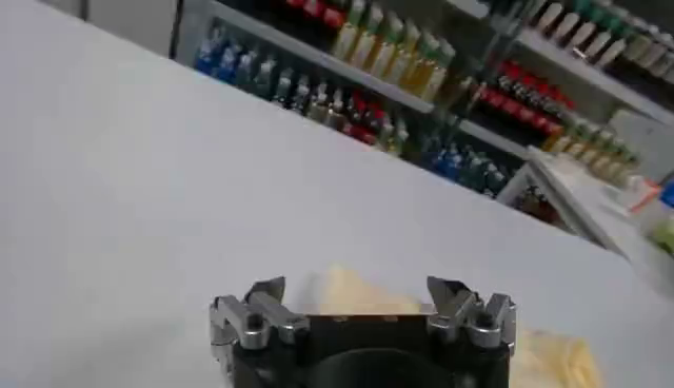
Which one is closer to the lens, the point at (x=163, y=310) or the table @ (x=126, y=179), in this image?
The point at (x=163, y=310).
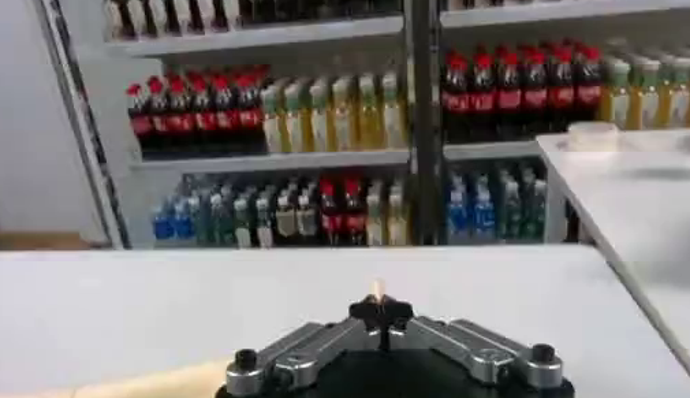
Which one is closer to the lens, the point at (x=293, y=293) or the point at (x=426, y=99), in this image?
The point at (x=293, y=293).
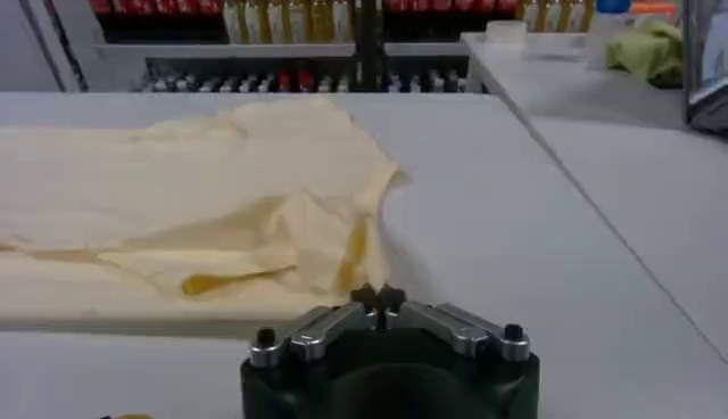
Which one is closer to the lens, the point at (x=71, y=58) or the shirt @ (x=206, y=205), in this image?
The shirt @ (x=206, y=205).
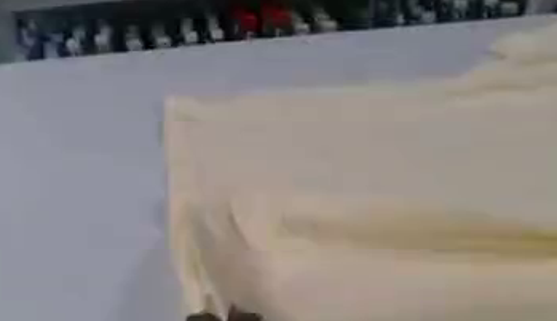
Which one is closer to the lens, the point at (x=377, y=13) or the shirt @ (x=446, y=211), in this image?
The shirt @ (x=446, y=211).
